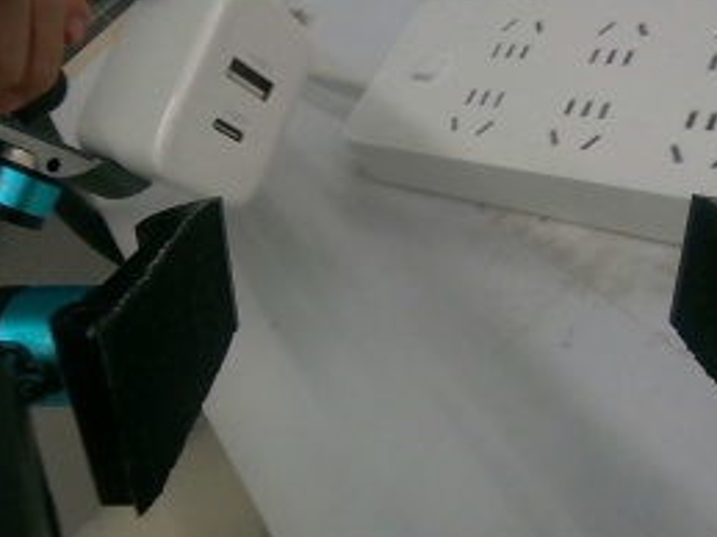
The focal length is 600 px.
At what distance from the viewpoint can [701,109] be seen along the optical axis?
0.186 m

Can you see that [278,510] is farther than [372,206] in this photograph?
No

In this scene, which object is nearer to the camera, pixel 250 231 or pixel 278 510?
pixel 278 510

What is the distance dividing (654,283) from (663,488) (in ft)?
0.218

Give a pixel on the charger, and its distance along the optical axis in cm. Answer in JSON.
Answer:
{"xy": [195, 87], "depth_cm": 13.2}

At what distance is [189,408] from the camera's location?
9.5 centimetres

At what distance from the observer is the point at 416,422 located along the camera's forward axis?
21.2cm

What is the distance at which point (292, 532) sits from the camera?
0.214 m

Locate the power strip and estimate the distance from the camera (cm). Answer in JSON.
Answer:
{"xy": [665, 106], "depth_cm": 19.3}

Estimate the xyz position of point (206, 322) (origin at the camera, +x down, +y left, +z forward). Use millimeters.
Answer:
(9, 25, 103)

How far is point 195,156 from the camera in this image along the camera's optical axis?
0.445 feet

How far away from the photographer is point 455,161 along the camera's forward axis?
227mm

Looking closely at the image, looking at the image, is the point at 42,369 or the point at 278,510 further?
the point at 278,510

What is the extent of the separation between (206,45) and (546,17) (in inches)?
6.44

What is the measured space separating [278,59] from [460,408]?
0.129m

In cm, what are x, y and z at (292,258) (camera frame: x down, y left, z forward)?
(-0.5, 3.0, 28.2)

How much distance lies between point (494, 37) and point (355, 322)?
0.436 feet

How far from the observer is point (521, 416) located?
195 mm

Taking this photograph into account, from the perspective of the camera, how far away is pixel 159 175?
13.4cm
